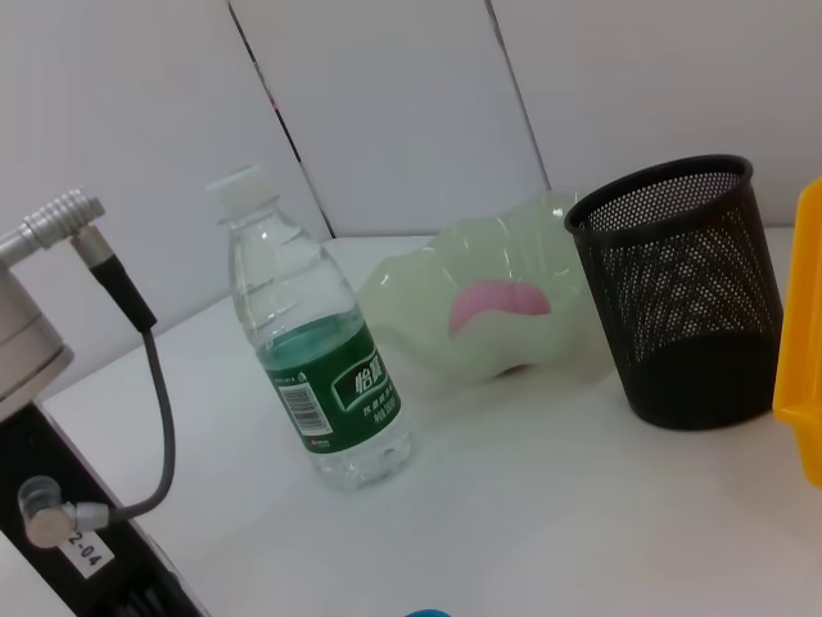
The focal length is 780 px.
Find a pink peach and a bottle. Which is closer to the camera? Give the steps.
Pink peach: pixel (501, 307), depth ≈ 46.0 cm
Bottle: pixel (323, 373), depth ≈ 39.4 cm
Compare the depths: 39.4 < 46.0
Closer to the camera: bottle
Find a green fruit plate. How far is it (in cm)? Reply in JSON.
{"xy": [411, 302], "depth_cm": 56.8}
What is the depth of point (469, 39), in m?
0.650
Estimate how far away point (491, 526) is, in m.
0.351
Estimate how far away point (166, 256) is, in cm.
88.7
